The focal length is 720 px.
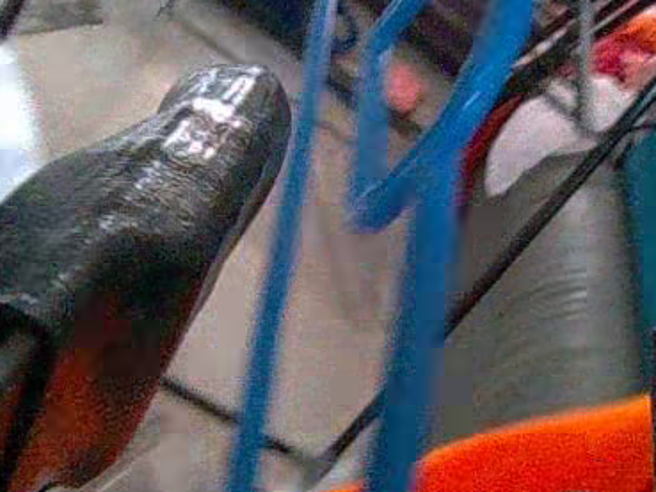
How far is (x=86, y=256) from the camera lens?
62mm

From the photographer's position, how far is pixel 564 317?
32.29 inches

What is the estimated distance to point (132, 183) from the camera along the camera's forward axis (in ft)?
0.225

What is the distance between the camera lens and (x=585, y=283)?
0.827 m

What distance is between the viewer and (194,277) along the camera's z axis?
0.232ft

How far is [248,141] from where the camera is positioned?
0.271 feet
